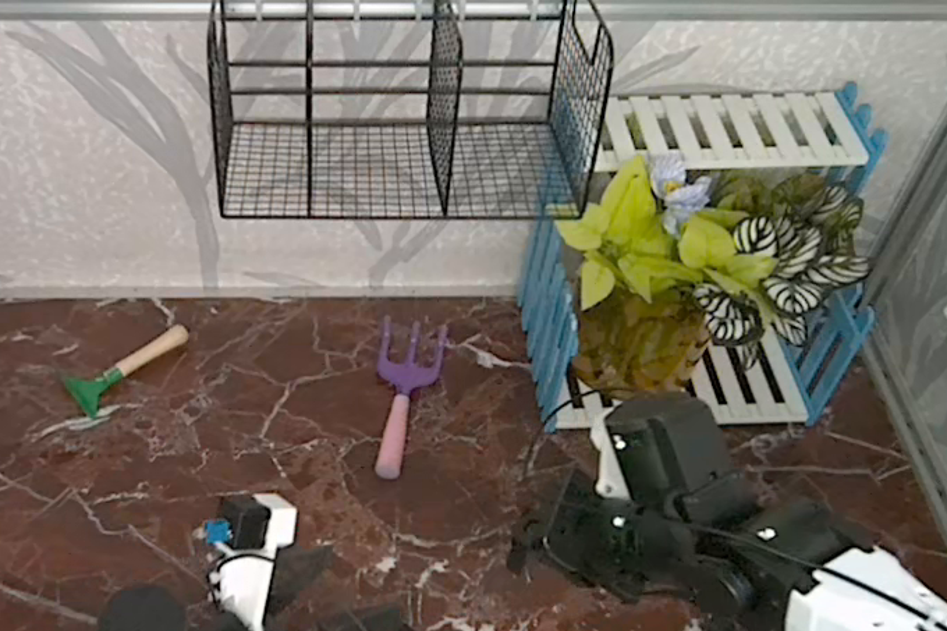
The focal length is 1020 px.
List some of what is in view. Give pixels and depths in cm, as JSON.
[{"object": "glass vase with plants", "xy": [670, 258], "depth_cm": 93.9}, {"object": "purple pink garden fork", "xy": [403, 375], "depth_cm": 115.5}, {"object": "green rake wooden handle", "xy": [94, 390], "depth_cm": 114.3}, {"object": "blue white slatted crate shelf", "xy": [751, 131], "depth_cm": 99.0}]
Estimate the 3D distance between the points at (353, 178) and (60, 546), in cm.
47.6
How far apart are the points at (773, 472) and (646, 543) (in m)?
0.467
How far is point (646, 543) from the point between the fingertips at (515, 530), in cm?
16.8
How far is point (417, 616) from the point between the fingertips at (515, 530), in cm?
18.1
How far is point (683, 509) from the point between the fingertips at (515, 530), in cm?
22.1
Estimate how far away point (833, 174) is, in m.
1.052
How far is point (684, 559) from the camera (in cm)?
62.0
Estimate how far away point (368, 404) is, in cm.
113.4
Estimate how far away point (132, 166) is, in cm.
113.6
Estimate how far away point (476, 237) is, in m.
1.218
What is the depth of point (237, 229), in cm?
120.9
